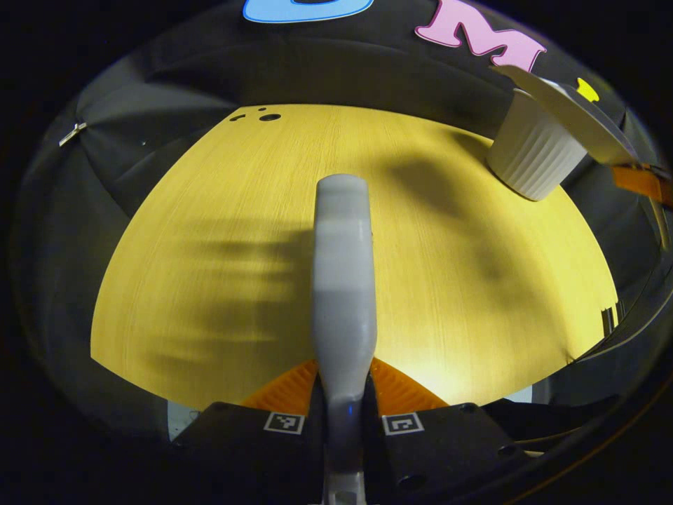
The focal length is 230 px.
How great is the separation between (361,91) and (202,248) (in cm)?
55.0

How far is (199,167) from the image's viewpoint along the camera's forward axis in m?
0.304

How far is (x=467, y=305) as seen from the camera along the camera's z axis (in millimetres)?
198

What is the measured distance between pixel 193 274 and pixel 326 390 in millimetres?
187

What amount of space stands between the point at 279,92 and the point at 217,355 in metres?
0.656

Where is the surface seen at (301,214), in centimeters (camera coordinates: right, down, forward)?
(-4.0, -4.9, 25.0)

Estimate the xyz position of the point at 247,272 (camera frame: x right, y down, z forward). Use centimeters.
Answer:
(-8.7, 2.2, 20.6)

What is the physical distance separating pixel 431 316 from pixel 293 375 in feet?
0.468

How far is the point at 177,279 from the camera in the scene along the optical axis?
19.5 cm

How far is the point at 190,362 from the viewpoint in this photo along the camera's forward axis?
5.86 inches

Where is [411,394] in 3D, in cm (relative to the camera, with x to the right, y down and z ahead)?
(3.5, 7.8, 8.3)

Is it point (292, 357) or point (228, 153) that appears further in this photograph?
point (228, 153)

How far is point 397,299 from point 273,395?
0.149m

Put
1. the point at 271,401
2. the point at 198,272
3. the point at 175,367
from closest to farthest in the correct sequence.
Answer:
the point at 271,401
the point at 175,367
the point at 198,272

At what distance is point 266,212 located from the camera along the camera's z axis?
249 millimetres

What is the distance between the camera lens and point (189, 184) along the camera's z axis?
27.8 centimetres

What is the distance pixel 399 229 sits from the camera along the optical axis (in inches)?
9.81

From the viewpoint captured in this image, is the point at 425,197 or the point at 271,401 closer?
the point at 271,401

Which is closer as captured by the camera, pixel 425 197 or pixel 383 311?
pixel 383 311

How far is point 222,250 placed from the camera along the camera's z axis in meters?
0.219

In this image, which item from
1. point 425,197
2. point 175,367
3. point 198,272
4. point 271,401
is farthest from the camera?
point 425,197

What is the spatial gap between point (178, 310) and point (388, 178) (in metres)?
0.323

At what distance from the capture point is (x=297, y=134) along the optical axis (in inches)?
14.36
